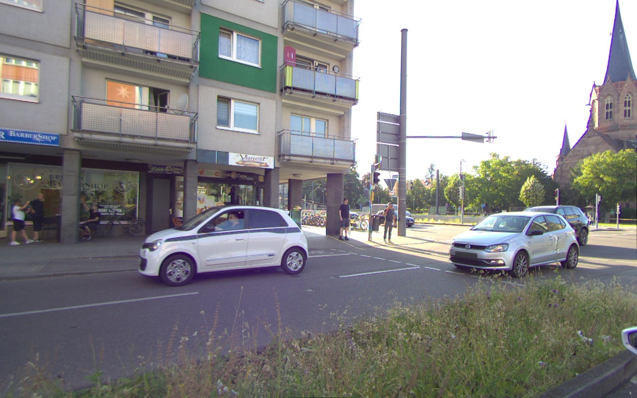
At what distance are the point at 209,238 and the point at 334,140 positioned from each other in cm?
974

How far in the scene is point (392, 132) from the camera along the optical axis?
19415 millimetres

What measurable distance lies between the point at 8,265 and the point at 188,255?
455 centimetres

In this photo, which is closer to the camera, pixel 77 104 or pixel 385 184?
pixel 77 104

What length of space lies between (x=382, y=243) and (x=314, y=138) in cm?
543

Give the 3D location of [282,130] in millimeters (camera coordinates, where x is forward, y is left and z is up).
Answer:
(14297, 1689, 2981)

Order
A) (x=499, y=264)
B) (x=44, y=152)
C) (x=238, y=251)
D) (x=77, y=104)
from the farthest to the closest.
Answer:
1. (x=44, y=152)
2. (x=77, y=104)
3. (x=499, y=264)
4. (x=238, y=251)

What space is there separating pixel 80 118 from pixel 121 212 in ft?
15.8

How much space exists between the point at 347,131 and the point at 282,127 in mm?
4029

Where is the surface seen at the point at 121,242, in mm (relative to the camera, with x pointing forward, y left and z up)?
(11117, 6785, -1341)

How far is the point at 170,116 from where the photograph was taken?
11.6 m

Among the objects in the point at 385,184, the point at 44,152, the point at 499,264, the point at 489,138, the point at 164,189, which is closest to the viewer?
the point at 499,264

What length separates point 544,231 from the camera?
7.93 metres

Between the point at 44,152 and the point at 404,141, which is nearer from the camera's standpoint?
the point at 44,152

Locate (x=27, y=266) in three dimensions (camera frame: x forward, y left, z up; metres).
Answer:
(7.36, 6.61, -1.41)

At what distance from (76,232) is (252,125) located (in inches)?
327

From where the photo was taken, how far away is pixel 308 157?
14.8 meters

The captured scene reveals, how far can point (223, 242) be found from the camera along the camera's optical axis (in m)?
6.66

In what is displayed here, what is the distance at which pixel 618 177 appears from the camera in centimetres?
6959

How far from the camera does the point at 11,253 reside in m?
8.61

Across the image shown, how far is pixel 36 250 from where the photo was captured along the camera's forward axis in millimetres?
9127

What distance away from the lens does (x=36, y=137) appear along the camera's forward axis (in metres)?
10.3

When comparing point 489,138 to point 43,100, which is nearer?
point 43,100
